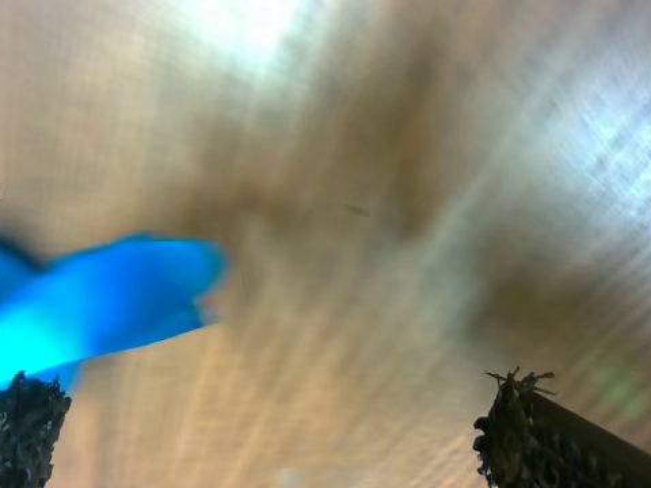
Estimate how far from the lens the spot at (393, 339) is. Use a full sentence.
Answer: Looking through the camera, the spot at (393, 339) is about 0.153 m away.
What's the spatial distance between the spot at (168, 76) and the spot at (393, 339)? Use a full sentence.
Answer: The segment joining the spot at (168, 76) and the spot at (393, 339) has a length of 0.109 m.
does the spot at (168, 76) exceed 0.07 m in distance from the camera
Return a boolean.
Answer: True
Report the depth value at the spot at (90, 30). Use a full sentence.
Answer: From the lens, the spot at (90, 30) is about 0.116 m away.
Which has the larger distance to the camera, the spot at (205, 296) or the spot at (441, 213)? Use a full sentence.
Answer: As for the spot at (205, 296) and the spot at (441, 213), the farther away is the spot at (205, 296).
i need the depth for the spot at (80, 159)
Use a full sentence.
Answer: The distance between the camera and the spot at (80, 159) comes out to 0.134 m.
